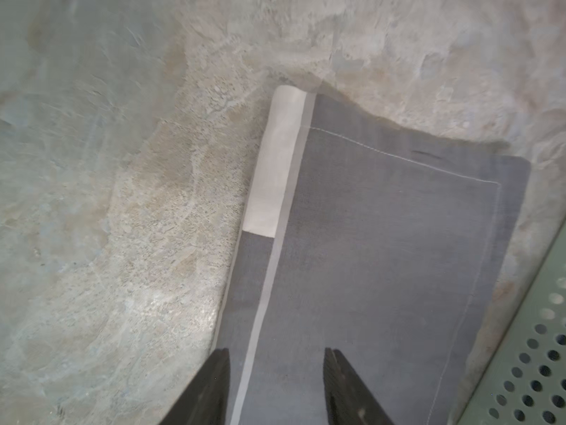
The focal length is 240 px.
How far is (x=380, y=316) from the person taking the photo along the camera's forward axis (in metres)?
0.19

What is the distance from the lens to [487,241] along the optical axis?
0.659 feet

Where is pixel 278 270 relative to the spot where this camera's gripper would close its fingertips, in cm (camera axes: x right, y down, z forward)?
(-0.3, -1.1, 8.2)

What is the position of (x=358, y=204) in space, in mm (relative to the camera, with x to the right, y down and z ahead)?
(54, -5, 172)

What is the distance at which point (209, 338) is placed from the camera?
180 mm

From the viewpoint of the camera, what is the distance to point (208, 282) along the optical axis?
173mm

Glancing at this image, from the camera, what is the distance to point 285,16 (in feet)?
0.50

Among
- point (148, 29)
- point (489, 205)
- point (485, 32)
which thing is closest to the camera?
point (148, 29)

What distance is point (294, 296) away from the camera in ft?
0.59

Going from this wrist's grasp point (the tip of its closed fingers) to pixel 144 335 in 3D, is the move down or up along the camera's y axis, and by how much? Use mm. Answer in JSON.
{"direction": "down", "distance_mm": 32}

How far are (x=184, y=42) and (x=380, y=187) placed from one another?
156mm

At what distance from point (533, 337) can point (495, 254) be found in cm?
9.1

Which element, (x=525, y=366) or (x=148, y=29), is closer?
(x=148, y=29)

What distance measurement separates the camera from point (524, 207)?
0.21m

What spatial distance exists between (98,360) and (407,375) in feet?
0.82

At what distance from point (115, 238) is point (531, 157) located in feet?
1.09

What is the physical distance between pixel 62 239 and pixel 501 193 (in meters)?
0.33

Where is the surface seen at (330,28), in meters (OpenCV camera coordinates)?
(0.031, -0.111, 0.155)

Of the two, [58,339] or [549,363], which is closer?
[58,339]

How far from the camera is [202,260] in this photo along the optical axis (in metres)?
0.17

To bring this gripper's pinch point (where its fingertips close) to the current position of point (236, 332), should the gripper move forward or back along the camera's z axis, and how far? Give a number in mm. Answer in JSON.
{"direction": "forward", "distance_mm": 87}

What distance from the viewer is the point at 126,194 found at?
155mm

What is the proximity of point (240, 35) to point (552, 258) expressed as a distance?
1.069ft

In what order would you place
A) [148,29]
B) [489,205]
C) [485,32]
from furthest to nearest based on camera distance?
[489,205] > [485,32] > [148,29]

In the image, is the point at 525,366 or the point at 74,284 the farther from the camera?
the point at 525,366

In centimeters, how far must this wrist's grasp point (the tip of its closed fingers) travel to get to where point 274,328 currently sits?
9.5

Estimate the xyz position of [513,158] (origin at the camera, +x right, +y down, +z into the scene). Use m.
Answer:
(0.189, -0.041, 0.196)
